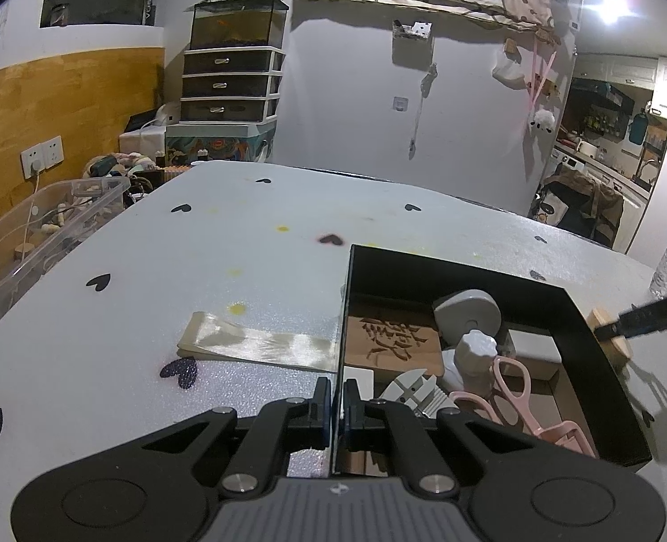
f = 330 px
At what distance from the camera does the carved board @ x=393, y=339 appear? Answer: 232 mm
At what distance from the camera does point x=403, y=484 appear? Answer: 55 mm
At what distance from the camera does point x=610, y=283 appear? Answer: 441 mm
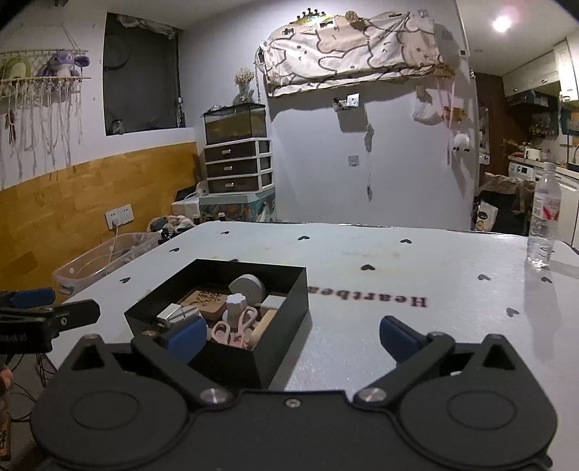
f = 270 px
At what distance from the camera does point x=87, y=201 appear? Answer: 939 mm
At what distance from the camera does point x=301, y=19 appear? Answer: 1074 mm
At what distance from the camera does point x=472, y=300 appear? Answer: 357 mm
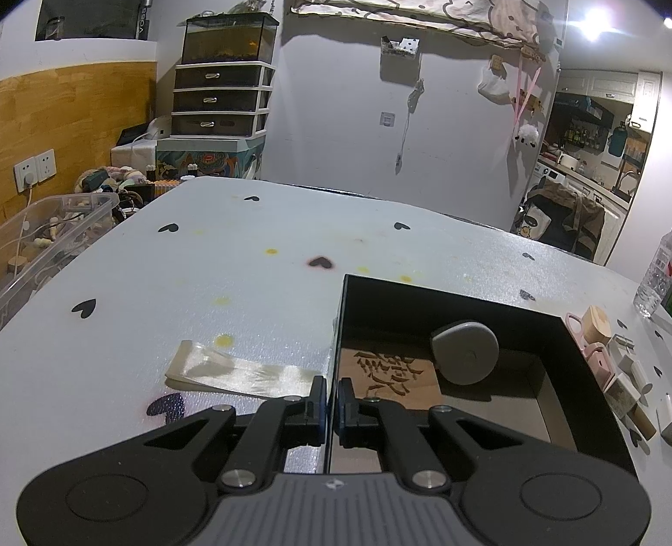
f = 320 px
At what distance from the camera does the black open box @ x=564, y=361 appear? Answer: 212 mm
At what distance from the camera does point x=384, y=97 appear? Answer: 1106 mm
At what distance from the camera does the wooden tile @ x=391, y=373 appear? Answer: 215 mm
